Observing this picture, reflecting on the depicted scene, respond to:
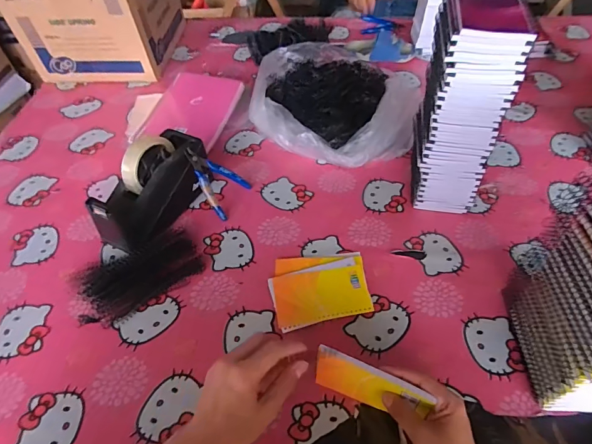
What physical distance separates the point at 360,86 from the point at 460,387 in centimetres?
57.5

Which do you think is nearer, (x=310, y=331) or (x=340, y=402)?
(x=340, y=402)

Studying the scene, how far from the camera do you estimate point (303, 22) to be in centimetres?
116.0

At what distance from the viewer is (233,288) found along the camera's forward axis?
57.0 cm

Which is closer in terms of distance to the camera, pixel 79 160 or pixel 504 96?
pixel 504 96

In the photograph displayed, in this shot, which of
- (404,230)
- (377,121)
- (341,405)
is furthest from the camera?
(377,121)

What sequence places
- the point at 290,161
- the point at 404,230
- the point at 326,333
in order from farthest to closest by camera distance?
the point at 290,161
the point at 404,230
the point at 326,333

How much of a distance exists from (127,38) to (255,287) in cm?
71.1

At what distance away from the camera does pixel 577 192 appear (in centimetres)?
36.6

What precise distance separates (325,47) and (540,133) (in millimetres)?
503

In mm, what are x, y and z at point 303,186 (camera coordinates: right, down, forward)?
(16, -62, 709)

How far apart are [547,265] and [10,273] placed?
0.759 meters

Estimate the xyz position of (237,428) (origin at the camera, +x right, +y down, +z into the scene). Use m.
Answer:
(-0.055, 0.195, 0.350)

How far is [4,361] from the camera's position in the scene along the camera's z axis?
0.517 meters

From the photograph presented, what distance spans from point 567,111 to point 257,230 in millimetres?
734

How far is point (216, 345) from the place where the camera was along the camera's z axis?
50.6cm

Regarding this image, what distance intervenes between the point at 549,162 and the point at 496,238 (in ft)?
0.777

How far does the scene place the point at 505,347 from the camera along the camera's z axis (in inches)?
18.87

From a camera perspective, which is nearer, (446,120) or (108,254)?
(446,120)

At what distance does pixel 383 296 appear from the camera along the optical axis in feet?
1.775

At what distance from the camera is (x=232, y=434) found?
0.348 m

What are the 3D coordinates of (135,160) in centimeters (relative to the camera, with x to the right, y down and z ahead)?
(-24.3, -9.1, 60.7)

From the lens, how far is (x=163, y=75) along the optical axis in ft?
3.324
